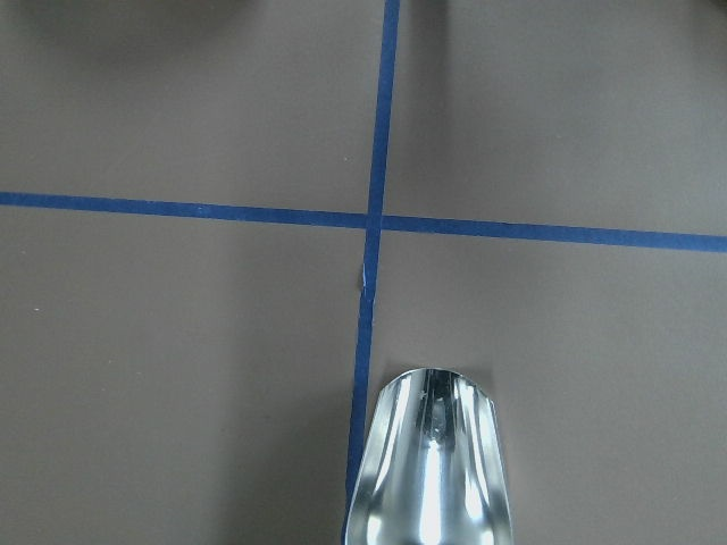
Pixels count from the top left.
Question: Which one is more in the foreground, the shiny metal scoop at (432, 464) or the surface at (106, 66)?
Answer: The shiny metal scoop at (432, 464)

